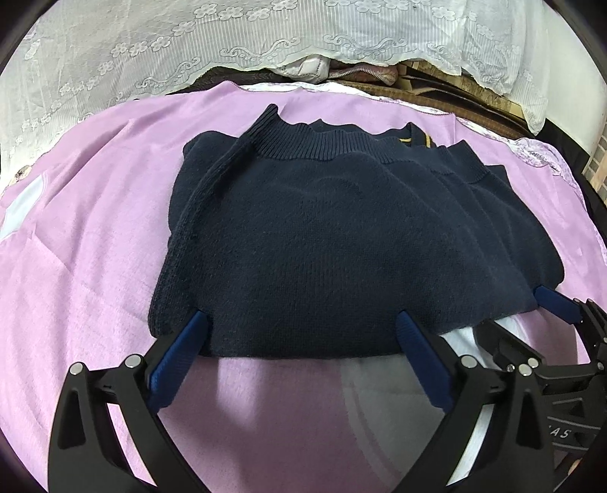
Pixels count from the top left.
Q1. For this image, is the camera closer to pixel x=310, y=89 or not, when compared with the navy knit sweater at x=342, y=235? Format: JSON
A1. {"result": false}

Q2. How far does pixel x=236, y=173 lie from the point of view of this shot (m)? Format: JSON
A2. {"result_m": 0.165}

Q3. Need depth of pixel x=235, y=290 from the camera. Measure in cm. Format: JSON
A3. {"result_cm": 11.3}

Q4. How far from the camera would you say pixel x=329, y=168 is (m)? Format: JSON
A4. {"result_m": 0.173}

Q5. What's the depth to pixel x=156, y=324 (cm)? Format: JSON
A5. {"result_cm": 9.7}

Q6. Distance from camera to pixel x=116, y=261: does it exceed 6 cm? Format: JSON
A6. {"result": true}

